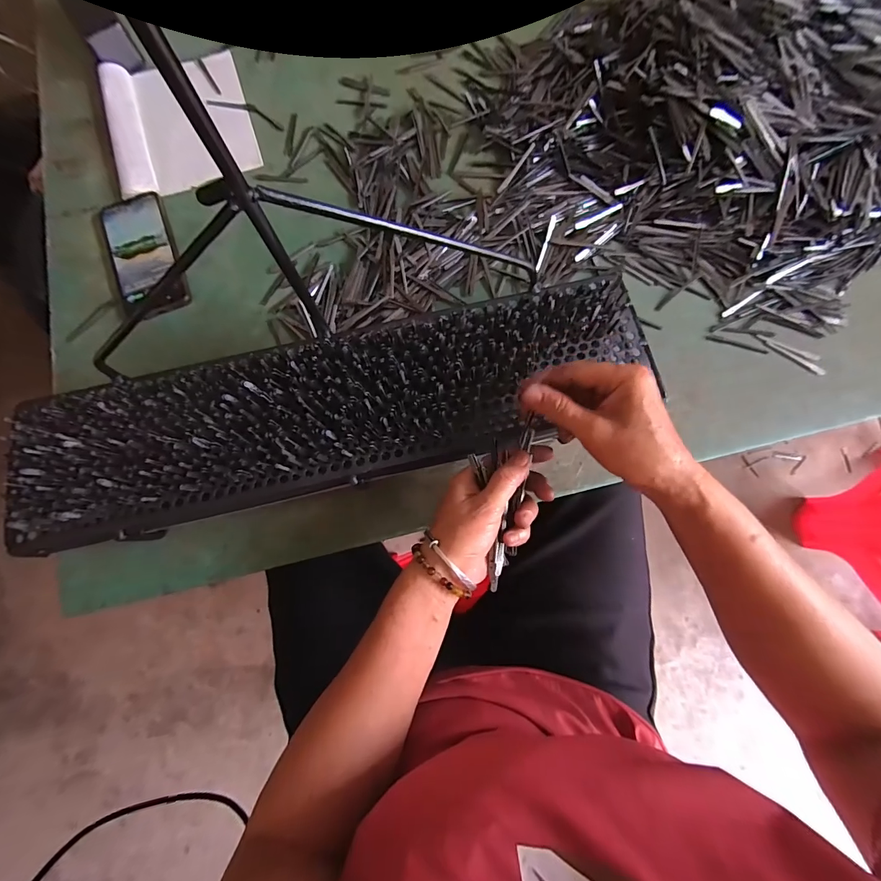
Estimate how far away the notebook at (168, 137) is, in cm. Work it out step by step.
Opposite edges: (110, 140), (248, 113)
True size across the line of sight ≈ 18.1 cm
Size in pixels = √((248 - 110)² + (140 - 113)²) = 141 px
Focal length ≈ 390 px
Depth = focal length × true size / size in pixels = 390 × 18.1 / 141 = 50.1 cm
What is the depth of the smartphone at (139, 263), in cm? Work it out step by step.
Opposite edges: (123, 200), (160, 314)
True size across the line of sight ≈ 14.2 cm
Size in pixels = √((160 - 123)² + (314 - 200)²) = 120 px
Depth = focal length × true size / size in pixels = 390 × 14.2 / 120 = 46.1 cm
